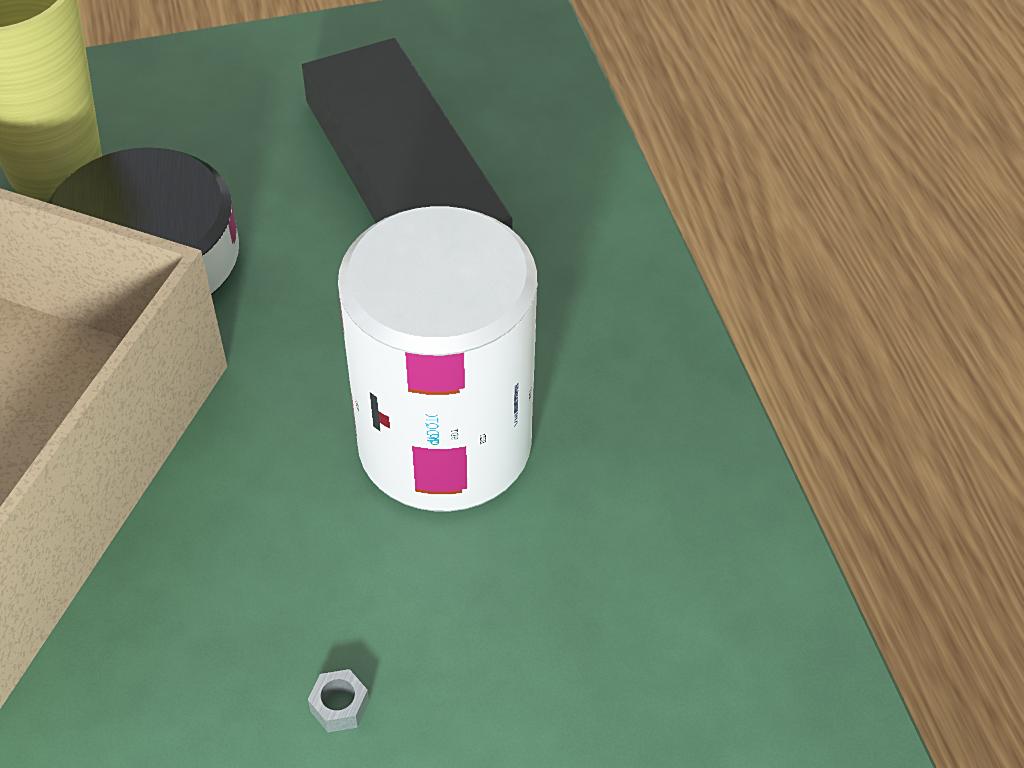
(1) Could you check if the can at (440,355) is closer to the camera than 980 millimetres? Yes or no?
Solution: Yes
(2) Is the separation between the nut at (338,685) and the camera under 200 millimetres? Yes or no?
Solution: No
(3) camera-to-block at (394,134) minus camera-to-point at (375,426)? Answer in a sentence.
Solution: It's 137 millimetres farther away.
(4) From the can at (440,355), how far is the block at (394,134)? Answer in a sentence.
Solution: It's about 219 millimetres.
